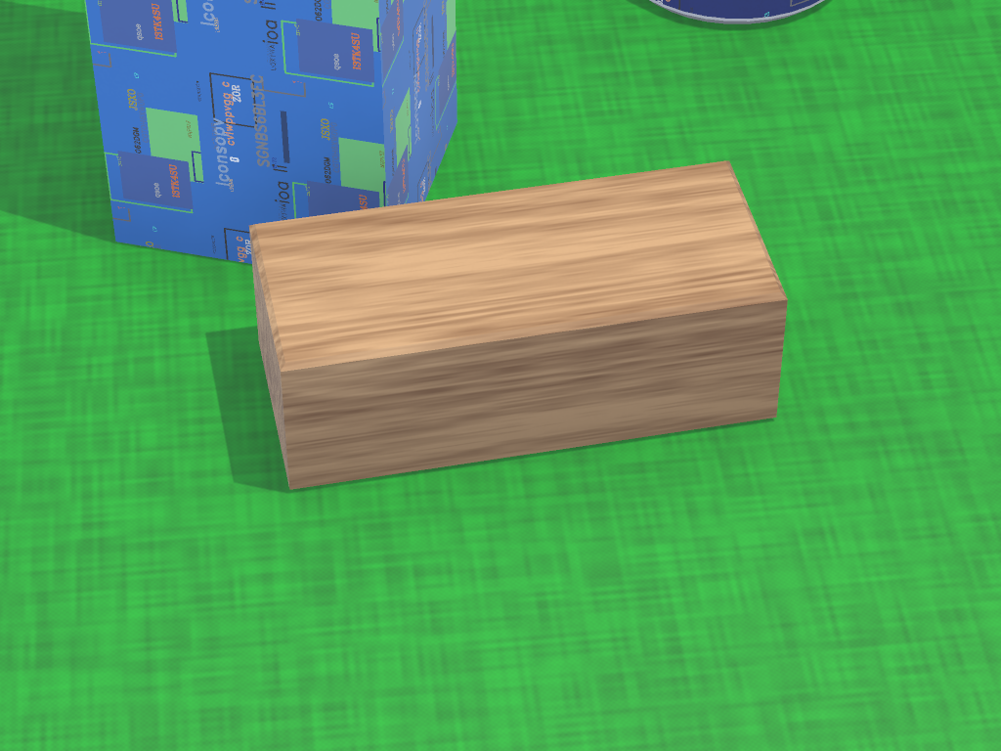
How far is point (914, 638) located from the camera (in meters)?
0.634

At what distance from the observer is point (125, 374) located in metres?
0.698

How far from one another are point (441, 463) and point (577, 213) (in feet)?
0.230

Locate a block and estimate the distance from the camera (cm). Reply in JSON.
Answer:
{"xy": [516, 323], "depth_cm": 64.9}

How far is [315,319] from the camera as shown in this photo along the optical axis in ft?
2.133

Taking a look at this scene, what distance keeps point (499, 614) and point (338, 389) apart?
0.065 m

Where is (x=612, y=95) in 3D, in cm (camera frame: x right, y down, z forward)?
(3.2, -8.0, 78.0)

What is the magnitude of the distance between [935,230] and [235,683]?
237 mm

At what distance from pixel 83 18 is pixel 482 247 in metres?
0.197

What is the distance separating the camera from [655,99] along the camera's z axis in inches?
30.67

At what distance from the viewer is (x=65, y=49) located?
2.613 ft

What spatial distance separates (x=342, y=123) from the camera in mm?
686

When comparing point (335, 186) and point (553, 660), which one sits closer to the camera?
point (553, 660)

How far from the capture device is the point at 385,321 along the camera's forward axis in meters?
0.650

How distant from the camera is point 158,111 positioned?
27.50 inches

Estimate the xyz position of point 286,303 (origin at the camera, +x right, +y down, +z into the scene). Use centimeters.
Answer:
(-5.1, -1.7, 65.4)

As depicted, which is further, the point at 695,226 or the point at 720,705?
the point at 695,226

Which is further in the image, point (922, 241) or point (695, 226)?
point (922, 241)
